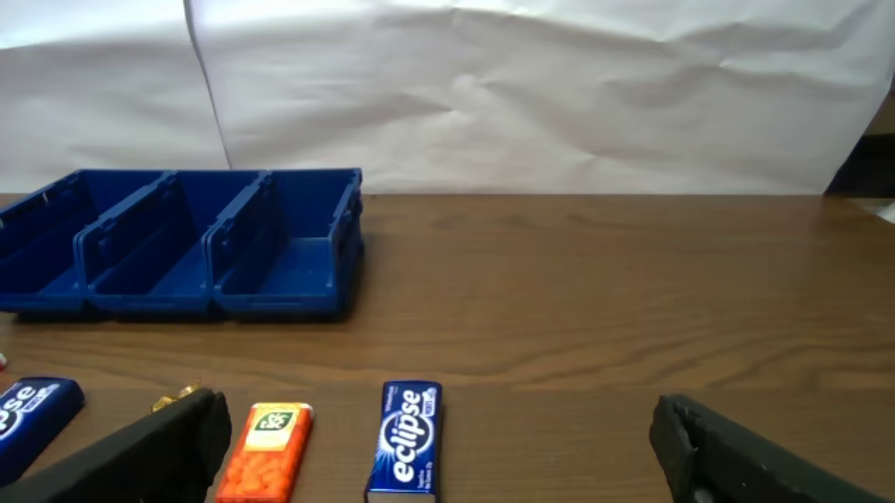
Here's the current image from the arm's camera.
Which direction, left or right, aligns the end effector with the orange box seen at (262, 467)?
left
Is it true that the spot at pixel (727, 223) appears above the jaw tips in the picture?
yes
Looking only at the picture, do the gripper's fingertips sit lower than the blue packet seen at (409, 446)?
no
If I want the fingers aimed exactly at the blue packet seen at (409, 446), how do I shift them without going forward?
left 2.2 cm; down 14.2 cm
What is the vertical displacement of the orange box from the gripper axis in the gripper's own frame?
down 15.1 cm
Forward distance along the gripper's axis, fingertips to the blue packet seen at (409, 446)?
10.2 cm
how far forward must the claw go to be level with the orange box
9.3 cm
